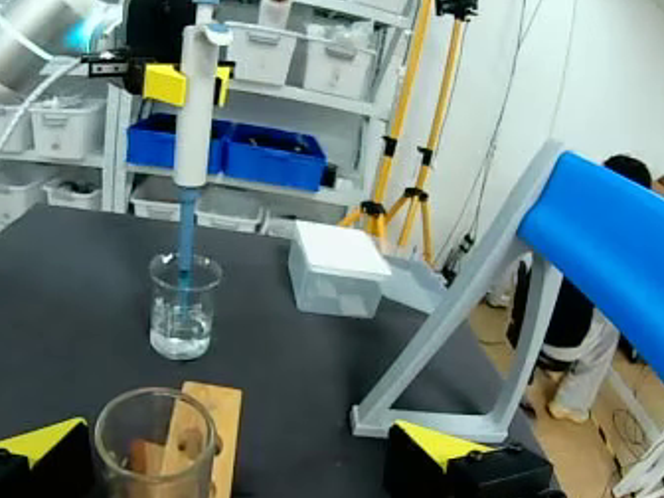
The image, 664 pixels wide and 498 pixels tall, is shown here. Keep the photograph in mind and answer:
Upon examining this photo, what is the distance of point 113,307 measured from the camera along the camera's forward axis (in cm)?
39.8

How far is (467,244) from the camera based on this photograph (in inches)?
99.78

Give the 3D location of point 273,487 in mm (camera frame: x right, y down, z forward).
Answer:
(-35, 171, 264)

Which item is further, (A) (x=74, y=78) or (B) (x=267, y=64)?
(A) (x=74, y=78)

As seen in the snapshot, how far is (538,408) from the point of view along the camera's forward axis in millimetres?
1710

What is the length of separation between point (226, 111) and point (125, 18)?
1963 mm

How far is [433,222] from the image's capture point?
100.61 inches

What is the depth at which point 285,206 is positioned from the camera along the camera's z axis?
2.250 metres

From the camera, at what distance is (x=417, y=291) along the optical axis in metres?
0.519

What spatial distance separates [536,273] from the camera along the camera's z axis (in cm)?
30.0

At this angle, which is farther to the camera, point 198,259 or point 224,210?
point 224,210

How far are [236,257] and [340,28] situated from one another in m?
1.246

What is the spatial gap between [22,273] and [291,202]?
73.90 inches

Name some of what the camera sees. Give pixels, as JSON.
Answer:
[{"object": "test tube", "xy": [155, 491]}]

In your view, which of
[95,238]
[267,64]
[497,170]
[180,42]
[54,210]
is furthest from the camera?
[497,170]

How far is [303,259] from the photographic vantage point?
49.6cm

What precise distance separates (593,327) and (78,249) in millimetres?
1662

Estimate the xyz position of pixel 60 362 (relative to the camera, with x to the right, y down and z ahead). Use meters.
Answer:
(-0.237, 0.100, 0.302)
